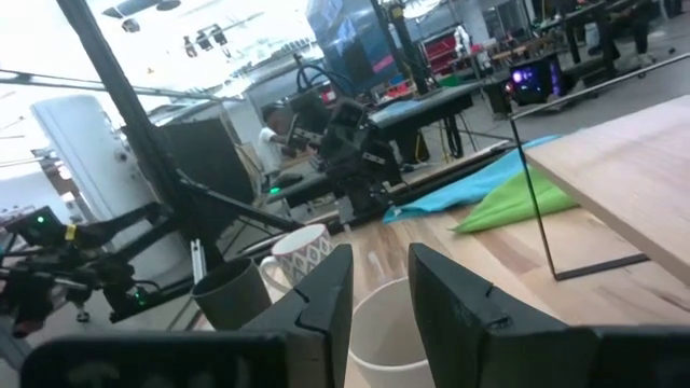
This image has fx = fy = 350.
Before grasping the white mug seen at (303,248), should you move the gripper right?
No
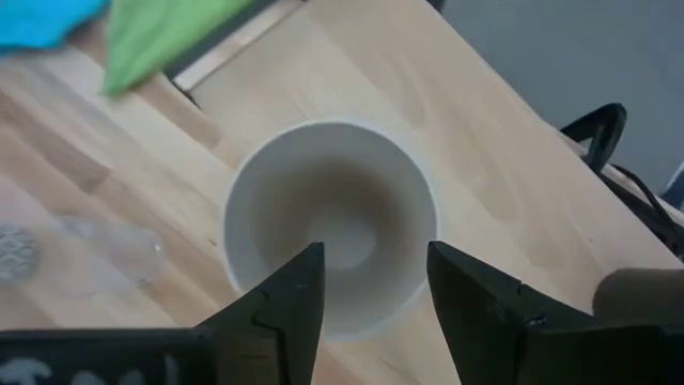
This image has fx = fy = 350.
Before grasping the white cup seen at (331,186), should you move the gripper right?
No
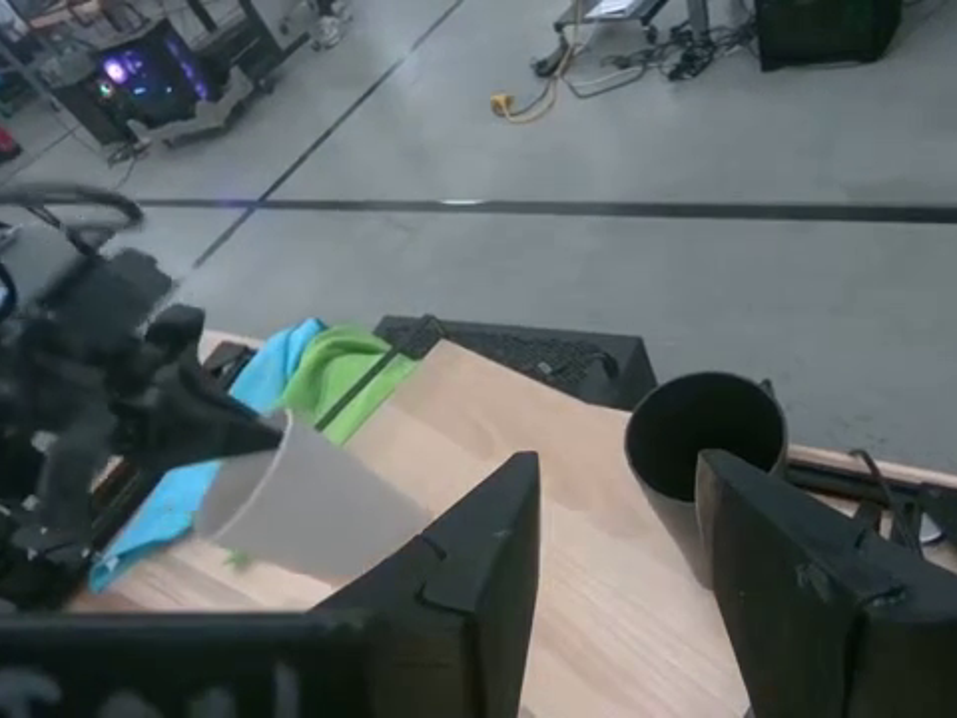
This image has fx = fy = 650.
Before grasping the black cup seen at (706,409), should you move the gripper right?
Yes
